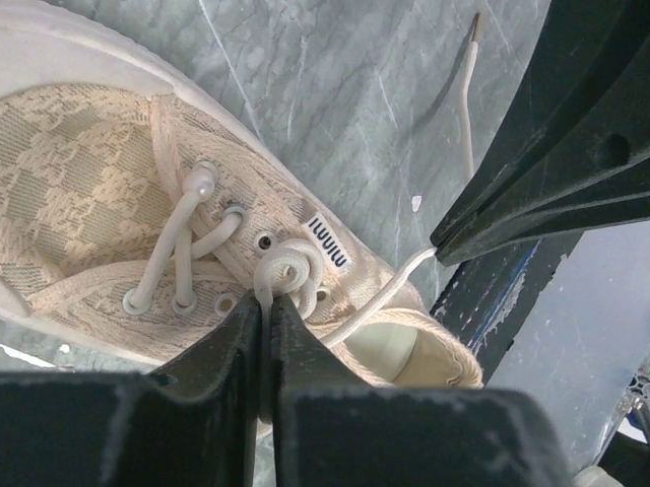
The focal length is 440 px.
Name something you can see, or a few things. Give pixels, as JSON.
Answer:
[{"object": "white lace", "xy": [265, 289]}]

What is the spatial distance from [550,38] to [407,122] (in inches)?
5.28

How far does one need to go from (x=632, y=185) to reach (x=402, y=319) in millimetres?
88

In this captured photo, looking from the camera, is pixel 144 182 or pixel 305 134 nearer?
pixel 144 182

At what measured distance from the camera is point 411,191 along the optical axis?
26.8cm

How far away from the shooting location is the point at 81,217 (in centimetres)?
12.9

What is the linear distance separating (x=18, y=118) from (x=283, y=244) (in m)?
0.085

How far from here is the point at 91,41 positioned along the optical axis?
111 mm

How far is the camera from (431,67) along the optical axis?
250 mm

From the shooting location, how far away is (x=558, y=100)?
12.2cm

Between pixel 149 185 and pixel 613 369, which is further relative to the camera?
pixel 613 369

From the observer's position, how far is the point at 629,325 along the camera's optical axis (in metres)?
0.585

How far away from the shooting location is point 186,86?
13.1 centimetres

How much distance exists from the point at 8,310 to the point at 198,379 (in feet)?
0.246

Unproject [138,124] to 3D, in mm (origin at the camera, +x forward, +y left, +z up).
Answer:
(123, 54, 35)

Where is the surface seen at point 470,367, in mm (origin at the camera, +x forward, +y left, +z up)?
(197, -63, -55)

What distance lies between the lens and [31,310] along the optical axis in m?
0.115

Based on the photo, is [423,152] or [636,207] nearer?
[636,207]
